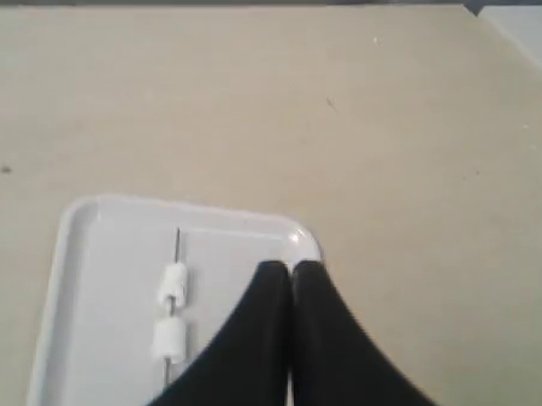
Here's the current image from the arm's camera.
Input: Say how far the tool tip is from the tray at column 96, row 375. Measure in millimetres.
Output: Estimated at 278mm.
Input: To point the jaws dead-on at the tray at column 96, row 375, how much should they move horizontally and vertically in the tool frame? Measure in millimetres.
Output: It's 113mm left and 178mm down in the gripper's frame.
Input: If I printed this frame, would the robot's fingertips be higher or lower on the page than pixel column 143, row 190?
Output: The robot's fingertips are lower in the frame.
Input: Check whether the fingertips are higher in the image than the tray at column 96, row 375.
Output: Yes.
